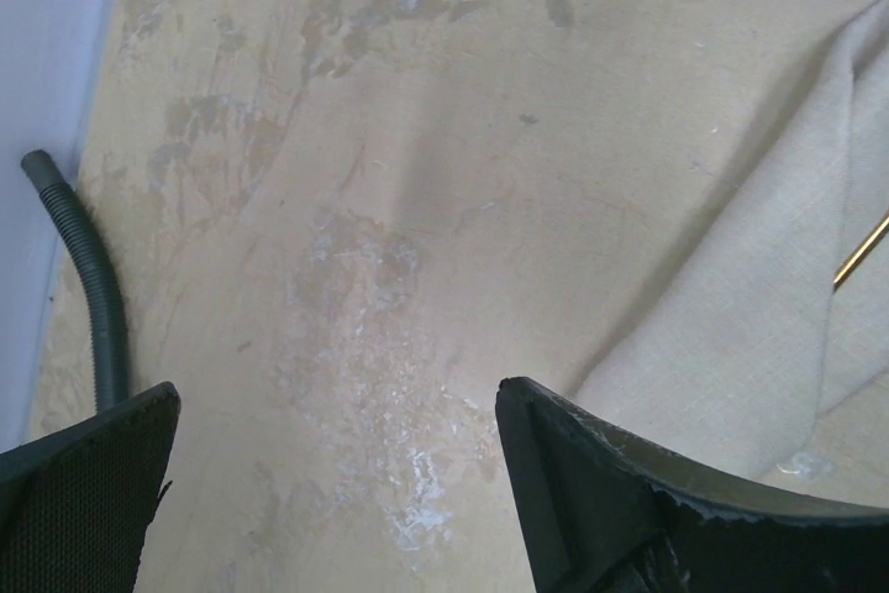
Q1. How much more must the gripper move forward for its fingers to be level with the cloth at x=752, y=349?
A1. About 71 mm, forward only.

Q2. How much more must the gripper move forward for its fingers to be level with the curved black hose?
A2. About 236 mm, forward only.

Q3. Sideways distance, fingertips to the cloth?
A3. It comes to 190 mm right.

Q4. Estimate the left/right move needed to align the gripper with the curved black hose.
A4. Probably 222 mm left.

